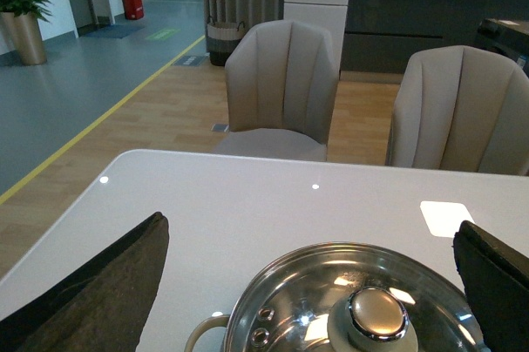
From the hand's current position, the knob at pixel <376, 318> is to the right.
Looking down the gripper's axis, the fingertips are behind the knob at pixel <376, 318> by 8.2 centimetres.
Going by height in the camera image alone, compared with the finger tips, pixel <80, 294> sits lower.
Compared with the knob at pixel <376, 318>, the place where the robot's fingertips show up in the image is higher.
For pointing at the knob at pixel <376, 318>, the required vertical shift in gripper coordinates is down.
